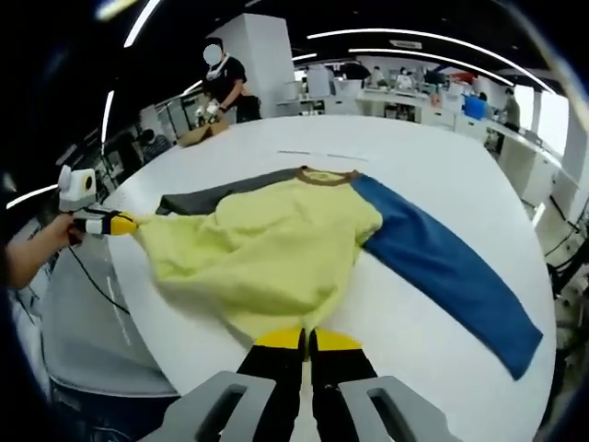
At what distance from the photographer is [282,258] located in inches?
6.72

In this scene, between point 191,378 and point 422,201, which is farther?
point 422,201

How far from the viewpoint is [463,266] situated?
0.639 feet

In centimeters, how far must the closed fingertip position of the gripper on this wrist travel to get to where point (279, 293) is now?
3.7

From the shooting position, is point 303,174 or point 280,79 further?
point 280,79

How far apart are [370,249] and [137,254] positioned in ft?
1.56

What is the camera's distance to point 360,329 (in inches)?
6.96

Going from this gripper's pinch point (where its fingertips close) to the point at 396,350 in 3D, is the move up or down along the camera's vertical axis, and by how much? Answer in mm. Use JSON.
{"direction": "down", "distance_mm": 57}

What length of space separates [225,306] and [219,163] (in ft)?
1.93

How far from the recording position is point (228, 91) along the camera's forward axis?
1.20m

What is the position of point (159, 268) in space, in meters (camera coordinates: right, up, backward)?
(-0.189, -0.043, -0.202)

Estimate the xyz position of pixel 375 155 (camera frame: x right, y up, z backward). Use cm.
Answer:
(18.7, 21.3, -46.1)

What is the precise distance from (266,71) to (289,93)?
2.026ft

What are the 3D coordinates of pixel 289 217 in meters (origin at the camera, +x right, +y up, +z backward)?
(-0.023, 0.029, -0.310)

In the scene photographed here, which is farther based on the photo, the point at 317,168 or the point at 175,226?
the point at 317,168

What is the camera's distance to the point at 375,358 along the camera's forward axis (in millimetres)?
152

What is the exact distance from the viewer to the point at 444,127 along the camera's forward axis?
4.813 ft

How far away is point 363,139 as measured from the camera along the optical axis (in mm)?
562

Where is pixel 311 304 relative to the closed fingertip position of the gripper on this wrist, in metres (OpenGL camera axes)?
(-0.006, 0.005, -0.008)

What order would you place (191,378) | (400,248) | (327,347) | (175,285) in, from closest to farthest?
1. (327,347)
2. (191,378)
3. (175,285)
4. (400,248)

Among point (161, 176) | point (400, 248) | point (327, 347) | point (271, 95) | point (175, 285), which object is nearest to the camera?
point (327, 347)

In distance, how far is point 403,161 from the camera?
421 millimetres

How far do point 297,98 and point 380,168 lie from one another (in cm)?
256.9

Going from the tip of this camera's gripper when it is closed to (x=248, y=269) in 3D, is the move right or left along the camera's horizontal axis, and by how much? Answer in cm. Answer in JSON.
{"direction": "left", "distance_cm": 6.1}

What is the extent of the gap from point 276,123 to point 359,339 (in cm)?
107.4

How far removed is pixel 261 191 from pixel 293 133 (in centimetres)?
47.5

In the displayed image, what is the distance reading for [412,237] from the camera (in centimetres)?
24.5
